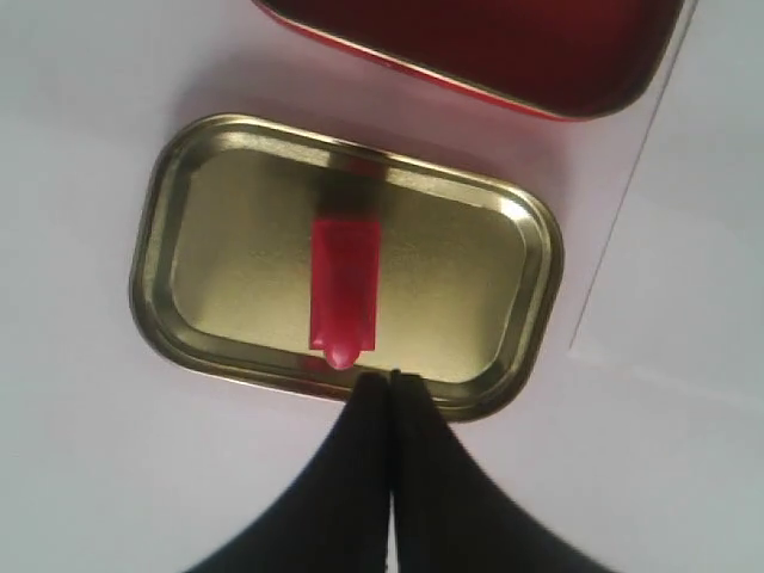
Question: Quick check: width of the gold tin @ <470, 259>?
Answer: 8.6 cm.

Question: Give the true size of the gold tin @ <470, 259> along its longest axis.
Answer: 13.7 cm.

Question: Find the distance between the gold tin @ <470, 259> and the camera.
Answer: 20.3 cm.

